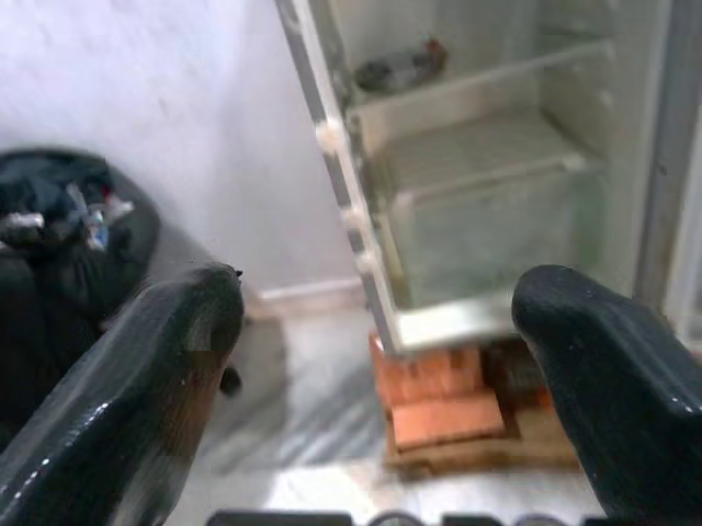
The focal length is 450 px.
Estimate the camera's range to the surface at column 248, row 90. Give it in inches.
approximately 38in
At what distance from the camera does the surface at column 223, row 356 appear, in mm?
approximately 94mm
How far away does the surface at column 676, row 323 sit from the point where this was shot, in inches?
approximately 24in
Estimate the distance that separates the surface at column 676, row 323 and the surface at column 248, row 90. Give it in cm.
approximately 88cm
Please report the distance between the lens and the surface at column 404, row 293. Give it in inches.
approximately 33in
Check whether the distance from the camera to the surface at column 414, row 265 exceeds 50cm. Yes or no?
yes
